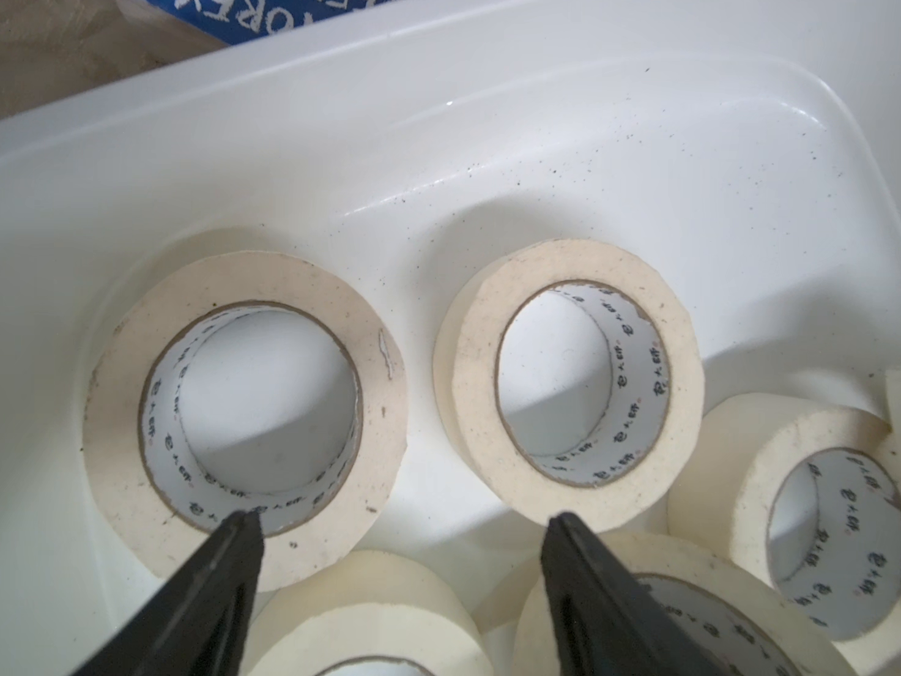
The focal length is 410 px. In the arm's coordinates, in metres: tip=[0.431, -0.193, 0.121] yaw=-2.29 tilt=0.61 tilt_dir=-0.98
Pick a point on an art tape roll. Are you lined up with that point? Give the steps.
Art tape roll: pixel (163, 500)
Where the gripper would land if lowered vertically: (386, 465)
Gap right in the image ≈ -0.078 m
Gap up in the image ≈ -0.008 m
Image right, in the arm's axes = (cos(yaw), sin(yaw)) = (cos(-2.29), sin(-2.29)) = (-0.659, -0.752)
Image up, in the arm's axes = (-sin(yaw), cos(yaw)) = (0.752, -0.659)
Move = gap right · image right + gap up · image up = -0.078 · (-0.659, -0.752) + (-0.008) · (0.752, -0.659) = (0.045, 0.064) m
Goal = tip + move = (0.431, -0.193) + (0.045, 0.064) = (0.476, -0.129) m
Length of the move = √(0.045² + 0.064²) = 0.078 m
Lined up (within 0.02 m)? 0.078 ≥ 0.02, so no
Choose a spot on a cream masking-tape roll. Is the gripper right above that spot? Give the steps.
Cream masking-tape roll: pixel (374, 610)
Where the gripper would land if lowered vertically: (386, 465)
Gap right in the image ≈ -0.004 m
Gap up in the image ≈ -0.049 m
Image right, in the arm's axes = (cos(yaw), sin(yaw)) = (cos(-2.29), sin(-2.29)) = (-0.659, -0.752)
Image up, in the arm's axes = (-sin(yaw), cos(yaw)) = (0.752, -0.659)
Move = gap right · image right + gap up · image up = -0.004 · (-0.659, -0.752) + (-0.049) · (0.752, -0.659) = (-0.034, 0.035) m
Goal = tip + move = (0.431, -0.193) + (-0.034, 0.035) = (0.397, -0.158) m
Length of the move = √((-0.034)² + 0.035²) = 0.049 m
Lined up (within 0.02 m)? 0.049 ≥ 0.02, so no
